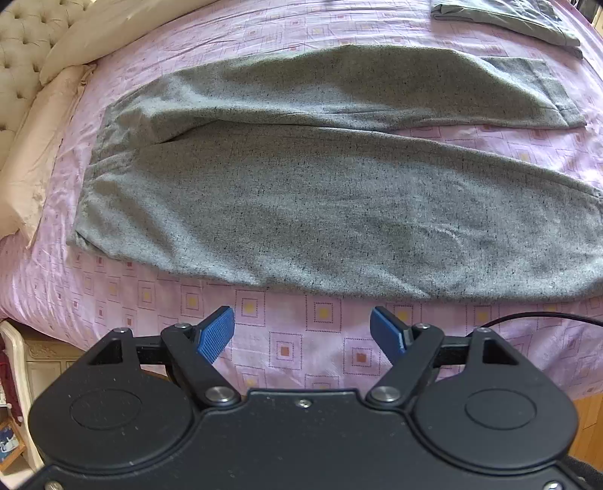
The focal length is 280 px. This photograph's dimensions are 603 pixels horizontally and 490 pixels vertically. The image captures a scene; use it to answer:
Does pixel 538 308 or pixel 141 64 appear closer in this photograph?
pixel 538 308

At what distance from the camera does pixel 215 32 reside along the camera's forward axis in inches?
17.43

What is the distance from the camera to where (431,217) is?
25.3 cm

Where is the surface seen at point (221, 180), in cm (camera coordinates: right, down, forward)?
(-10.1, -8.1, 32.7)

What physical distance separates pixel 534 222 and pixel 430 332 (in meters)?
0.238

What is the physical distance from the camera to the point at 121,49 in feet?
1.943

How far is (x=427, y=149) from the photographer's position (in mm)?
263

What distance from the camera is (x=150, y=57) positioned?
1.636ft

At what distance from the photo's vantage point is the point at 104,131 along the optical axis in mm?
426

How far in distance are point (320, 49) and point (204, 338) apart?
14.94 inches

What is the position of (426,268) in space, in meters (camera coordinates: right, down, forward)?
(0.114, 0.020, 0.245)

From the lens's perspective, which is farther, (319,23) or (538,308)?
(319,23)

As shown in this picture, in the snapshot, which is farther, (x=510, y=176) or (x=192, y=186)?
(x=192, y=186)

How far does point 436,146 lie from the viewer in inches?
10.23

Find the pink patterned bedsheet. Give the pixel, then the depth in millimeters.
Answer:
(286, 347), 280 millimeters

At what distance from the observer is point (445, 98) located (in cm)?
27.3

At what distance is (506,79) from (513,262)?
234 mm

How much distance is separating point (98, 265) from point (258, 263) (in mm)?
302
